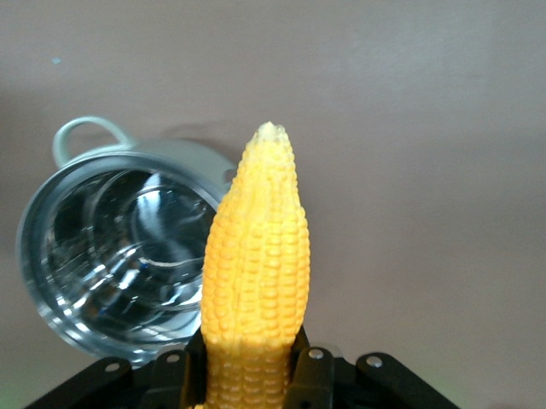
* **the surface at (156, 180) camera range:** 413 mm
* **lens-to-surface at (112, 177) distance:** 376 mm
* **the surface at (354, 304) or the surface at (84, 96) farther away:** the surface at (354, 304)
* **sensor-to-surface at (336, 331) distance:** 493 mm
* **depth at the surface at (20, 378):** 531 mm
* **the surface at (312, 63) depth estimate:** 396 mm
